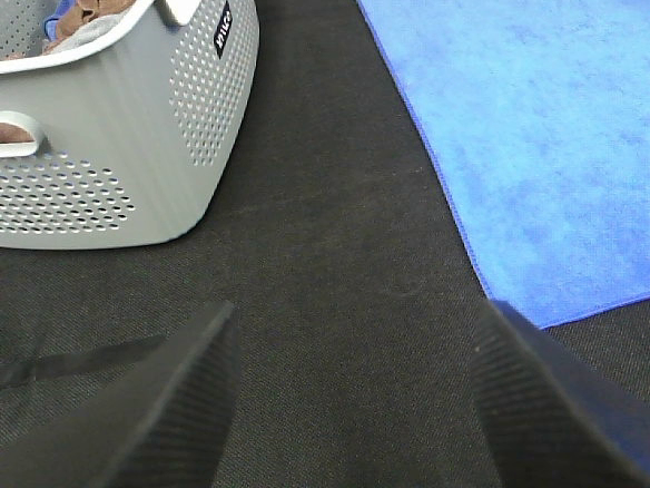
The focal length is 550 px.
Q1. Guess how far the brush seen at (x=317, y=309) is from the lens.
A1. Brush not visible

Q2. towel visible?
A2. Yes

